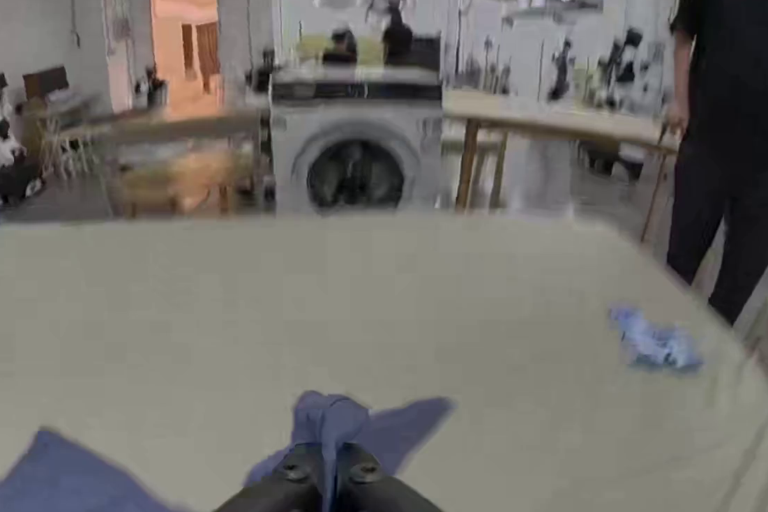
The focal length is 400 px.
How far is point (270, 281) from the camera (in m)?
0.644
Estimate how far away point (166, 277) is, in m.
0.657
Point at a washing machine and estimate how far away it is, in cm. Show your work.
Location: (353, 131)
Opposite edges: (271, 138), (440, 138)
Size in pixels = 440 - 271 = 169 px
Real size ≈ 57.5 cm
Depth = focal length × real size / size in pixels = 400 × 57.5 / 169 = 136.1 cm
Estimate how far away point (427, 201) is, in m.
1.399
